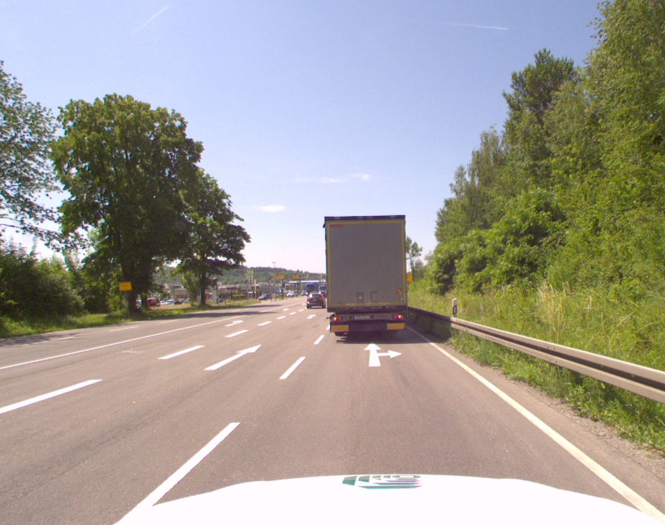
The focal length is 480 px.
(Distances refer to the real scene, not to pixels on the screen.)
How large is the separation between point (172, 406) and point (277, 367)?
3.59m

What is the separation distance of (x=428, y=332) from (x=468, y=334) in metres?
6.15

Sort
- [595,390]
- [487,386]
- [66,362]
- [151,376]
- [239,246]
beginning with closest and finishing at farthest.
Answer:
[595,390]
[487,386]
[151,376]
[66,362]
[239,246]

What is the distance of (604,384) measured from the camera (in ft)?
18.0

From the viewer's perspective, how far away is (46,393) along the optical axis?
8310 mm

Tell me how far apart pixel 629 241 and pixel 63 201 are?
3755cm

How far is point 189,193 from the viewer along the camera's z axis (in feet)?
143

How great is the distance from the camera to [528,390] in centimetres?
700

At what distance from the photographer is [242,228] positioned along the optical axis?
63.9 meters

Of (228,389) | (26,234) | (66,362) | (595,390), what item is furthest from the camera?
(26,234)

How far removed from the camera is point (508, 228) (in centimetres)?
2338

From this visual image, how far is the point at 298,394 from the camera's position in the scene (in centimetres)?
738

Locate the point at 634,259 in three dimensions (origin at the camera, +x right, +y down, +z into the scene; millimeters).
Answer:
(8675, -90, 13055)

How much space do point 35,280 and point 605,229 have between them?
33.4 meters

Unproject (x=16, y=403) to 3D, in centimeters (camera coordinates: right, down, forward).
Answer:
(-469, 211, 761)

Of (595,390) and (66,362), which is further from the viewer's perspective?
(66,362)

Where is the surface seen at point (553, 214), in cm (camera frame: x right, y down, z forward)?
(1052, -225, 2210)

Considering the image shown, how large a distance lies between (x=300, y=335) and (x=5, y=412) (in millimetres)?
11487

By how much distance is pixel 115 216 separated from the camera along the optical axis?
127ft

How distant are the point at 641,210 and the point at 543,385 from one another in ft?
36.7

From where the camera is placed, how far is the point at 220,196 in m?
65.8

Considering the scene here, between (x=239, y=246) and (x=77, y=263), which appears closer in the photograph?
(x=77, y=263)

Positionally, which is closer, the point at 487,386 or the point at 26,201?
the point at 487,386
